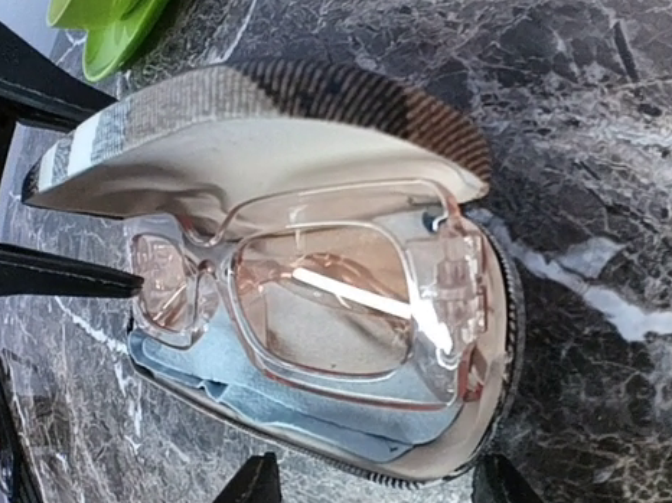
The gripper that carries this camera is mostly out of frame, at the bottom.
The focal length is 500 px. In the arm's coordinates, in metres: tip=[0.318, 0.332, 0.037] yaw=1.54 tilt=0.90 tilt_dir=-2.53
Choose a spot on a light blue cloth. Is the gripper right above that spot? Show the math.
Light blue cloth: pixel (379, 435)
Where the gripper would land: (376, 479)
Error right in the image ≈ 0.002 m
Error up in the image ≈ 0.010 m
Image right, in the arm's axes = (cos(yaw), sin(yaw)) = (cos(1.54), sin(1.54)) = (0.031, 1.000)
Image up, in the arm's axes = (-sin(yaw), cos(yaw)) = (-1.000, 0.031)
Move = error right × image right + error up × image up = 0.002 × (0.031, 1.000) + 0.010 × (-1.000, 0.031) = (-0.010, 0.002) m
Target = tip + move = (0.318, 0.332) + (-0.010, 0.002) = (0.308, 0.334) m
Distance to move = √((-0.010)² + 0.002²) = 0.010 m
Lined up (within 0.02 m)? 0.010 < 0.02, so yes
